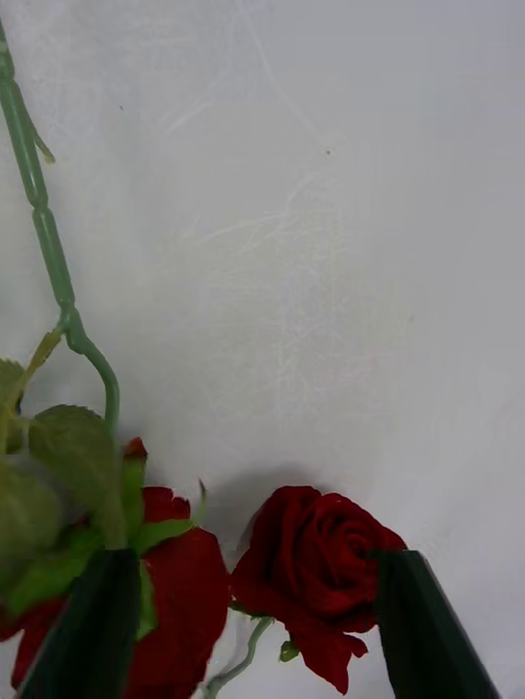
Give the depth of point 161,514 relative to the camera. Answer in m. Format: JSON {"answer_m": 0.19}
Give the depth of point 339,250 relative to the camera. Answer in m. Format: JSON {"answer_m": 0.21}
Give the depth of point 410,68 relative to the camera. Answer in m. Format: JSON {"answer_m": 0.20}
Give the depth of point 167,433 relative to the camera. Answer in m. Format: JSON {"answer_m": 0.20}
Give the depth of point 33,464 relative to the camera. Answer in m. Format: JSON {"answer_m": 0.17}
